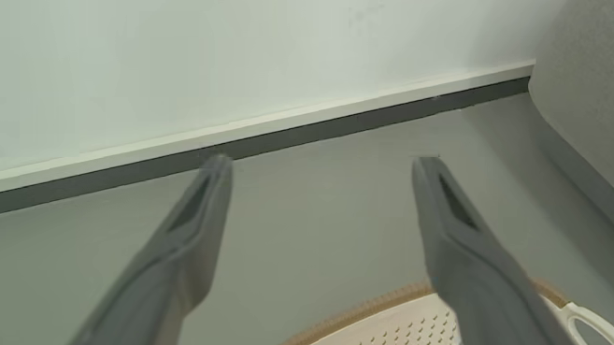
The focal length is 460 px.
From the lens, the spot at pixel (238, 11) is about 19.9 inches away.
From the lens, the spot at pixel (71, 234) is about 22.7 inches away.
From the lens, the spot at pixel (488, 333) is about 3.0 inches away.
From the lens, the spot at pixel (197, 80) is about 21.7 inches away.
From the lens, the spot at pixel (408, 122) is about 27.7 inches away.
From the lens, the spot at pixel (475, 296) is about 3.2 inches away.
